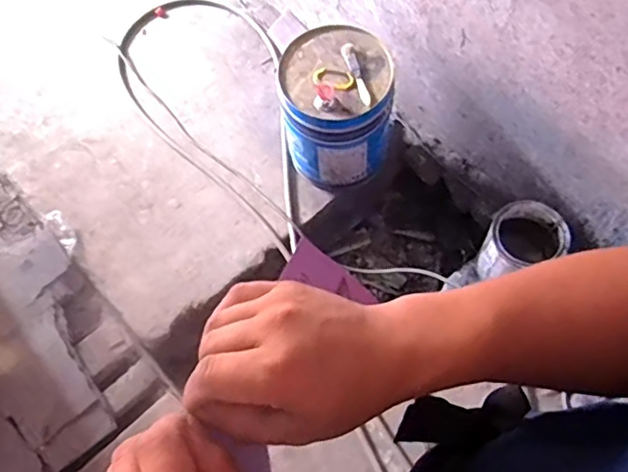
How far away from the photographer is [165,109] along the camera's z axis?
1.743m

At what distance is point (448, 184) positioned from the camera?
1.652m

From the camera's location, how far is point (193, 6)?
6.236ft

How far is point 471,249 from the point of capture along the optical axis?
1.708 meters

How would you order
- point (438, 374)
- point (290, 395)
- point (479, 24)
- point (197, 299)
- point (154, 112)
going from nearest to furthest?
point (290, 395), point (438, 374), point (479, 24), point (197, 299), point (154, 112)

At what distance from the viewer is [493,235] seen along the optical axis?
130.7 centimetres

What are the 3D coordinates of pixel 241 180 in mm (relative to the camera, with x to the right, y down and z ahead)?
(-202, -156, 1638)

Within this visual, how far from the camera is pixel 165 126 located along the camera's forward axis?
1715 mm

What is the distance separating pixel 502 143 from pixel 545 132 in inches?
6.36

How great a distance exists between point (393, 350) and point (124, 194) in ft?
4.779

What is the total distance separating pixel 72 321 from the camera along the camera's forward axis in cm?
149.4

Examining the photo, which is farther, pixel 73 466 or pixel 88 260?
pixel 88 260

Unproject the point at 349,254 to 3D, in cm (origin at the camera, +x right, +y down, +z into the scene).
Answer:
(10.6, 5.4, 175.4)

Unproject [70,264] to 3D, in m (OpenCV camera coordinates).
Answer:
(-0.635, 0.075, 1.534)

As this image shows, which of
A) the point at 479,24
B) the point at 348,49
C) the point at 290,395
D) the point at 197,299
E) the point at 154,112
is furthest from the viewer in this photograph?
the point at 154,112

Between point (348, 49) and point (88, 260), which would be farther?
point (88, 260)

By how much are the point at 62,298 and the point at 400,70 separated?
1.056 metres

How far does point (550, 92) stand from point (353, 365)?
105.3cm

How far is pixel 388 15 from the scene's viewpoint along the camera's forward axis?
1.419 m

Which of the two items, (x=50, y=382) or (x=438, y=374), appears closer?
(x=438, y=374)

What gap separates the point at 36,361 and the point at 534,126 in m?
1.294

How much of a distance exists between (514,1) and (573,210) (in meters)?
0.540

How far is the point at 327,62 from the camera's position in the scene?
4.403 ft
